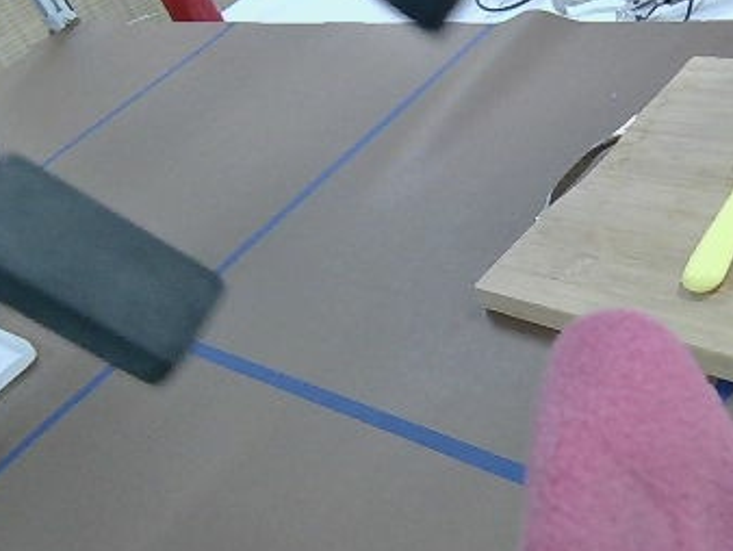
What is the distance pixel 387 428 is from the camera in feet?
1.698

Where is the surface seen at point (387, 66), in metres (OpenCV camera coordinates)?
(0.019, -0.183, 0.891)

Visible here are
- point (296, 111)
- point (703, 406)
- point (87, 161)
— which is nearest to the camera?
point (703, 406)

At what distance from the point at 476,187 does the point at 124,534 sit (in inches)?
11.98

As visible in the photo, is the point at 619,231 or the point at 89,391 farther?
the point at 89,391

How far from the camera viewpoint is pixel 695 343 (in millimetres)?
444

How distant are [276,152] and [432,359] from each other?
0.351 meters

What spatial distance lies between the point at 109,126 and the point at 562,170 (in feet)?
1.893

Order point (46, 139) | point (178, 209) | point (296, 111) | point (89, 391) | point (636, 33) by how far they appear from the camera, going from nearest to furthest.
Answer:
1. point (89, 391)
2. point (636, 33)
3. point (178, 209)
4. point (296, 111)
5. point (46, 139)

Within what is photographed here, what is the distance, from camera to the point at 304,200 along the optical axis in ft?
2.485

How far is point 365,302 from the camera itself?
0.617m

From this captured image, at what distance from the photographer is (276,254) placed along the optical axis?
2.331 ft

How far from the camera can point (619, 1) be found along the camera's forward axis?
1076 millimetres

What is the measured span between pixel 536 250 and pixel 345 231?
178mm

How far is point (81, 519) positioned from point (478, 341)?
0.787ft

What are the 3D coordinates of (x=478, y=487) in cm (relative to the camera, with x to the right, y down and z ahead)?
(5.1, 9.8, 45.7)

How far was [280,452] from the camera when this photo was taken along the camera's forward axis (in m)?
0.541

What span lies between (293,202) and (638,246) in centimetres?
31.5

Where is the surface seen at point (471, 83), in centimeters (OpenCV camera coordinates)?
(8.3, -15.2, 79.3)

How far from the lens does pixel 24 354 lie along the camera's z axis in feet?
2.450

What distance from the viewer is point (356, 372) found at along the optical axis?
0.566 metres

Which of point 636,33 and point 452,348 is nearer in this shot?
point 452,348
